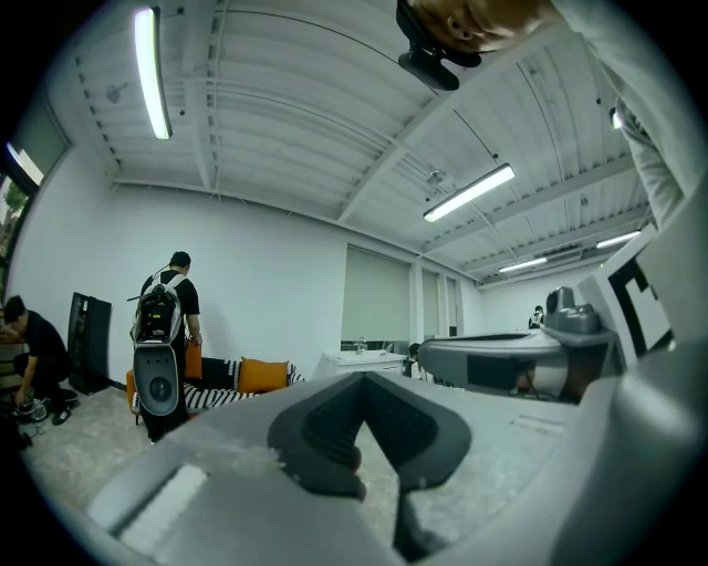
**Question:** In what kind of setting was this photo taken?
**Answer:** It was taken in a large indoor room with white walls and a white ceiling with exposed beams.

**Question:** Is the point at [454, 294] or the point at [306, 305] the nearer one?
**Answer:** The point at [306, 305]

**Question:** What is the distance between the camera and the point at [438, 318], in meters?
**Answer:** 3.50 m

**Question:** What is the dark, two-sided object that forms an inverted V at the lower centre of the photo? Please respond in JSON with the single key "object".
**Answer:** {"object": "gripper jaws"}

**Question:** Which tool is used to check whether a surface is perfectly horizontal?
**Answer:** A spirit level

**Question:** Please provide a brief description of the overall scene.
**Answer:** A wide-angle view shows a bright indoor room with several people in it, seen from just behind a dark two-fingered gripper. On the left, one person crouches near the floor while another stands with their back to the camera, wearing a pack. Long lights hang overhead, and a seat with cushions stands against the wall.

**Question:** camera to the point at [260, 374] distance pls
[meters]
**Answer:** 1.42 m

**Question:** Work out how far the point at [341, 147] is from the camera's viewpoint. [meters]
**Answer:** 1.35 m

